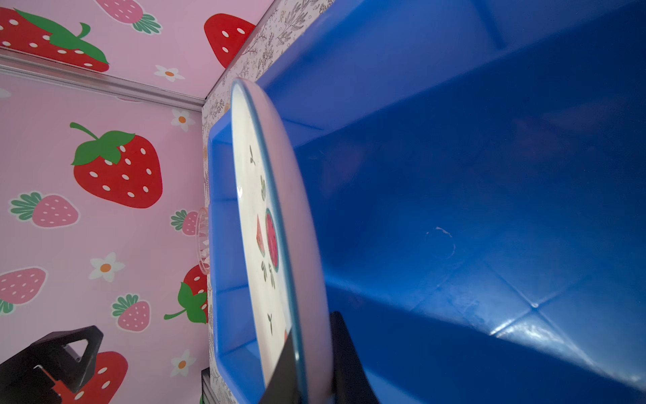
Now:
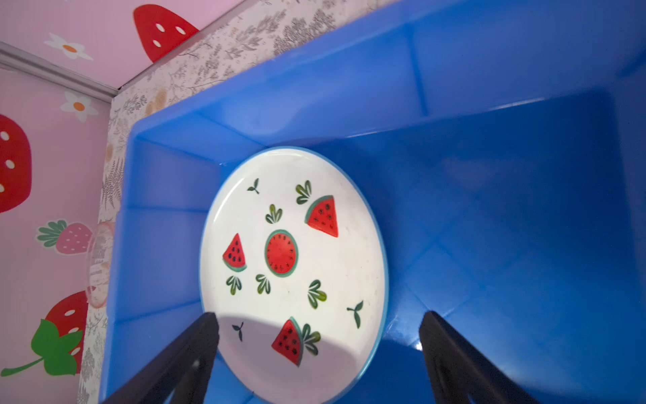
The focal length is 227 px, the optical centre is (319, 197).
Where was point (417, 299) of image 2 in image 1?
[499, 279]
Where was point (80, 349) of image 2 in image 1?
[206, 306]
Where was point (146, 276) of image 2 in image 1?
[232, 253]
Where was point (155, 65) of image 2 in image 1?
[227, 69]
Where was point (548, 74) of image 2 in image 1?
out of view
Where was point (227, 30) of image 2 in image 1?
[276, 15]
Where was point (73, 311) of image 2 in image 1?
[198, 277]
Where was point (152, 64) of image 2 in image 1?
[225, 69]
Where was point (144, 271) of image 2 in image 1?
[230, 249]
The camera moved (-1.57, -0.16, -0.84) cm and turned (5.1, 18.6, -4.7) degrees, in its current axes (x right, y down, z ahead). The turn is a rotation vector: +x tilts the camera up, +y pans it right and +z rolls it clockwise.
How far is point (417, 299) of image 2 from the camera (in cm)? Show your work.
In image 1: (499, 279)
Lens distortion: small
Corrected for the turn = (499, 279) rotated by (-5.1, -18.6, 4.7) degrees = (398, 297)
Parallax in x = 398 - 417 = -19 px
Pixels from centre = 398 - 319 = 79 px
Depth = (focal length * move right - pixels from centre * move ahead) / parallax = (227 * (-1.57) - 79 * (-0.84)) / (-19) = (-356.39 - (-66.36)) / (-19) = -290.03 / (-19) = 15.3 cm
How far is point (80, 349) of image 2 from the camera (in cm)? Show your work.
In image 1: (206, 306)
Lens distortion: small, but non-square pixels can throw off triangulation
Estimated depth ≈ 50.6 cm
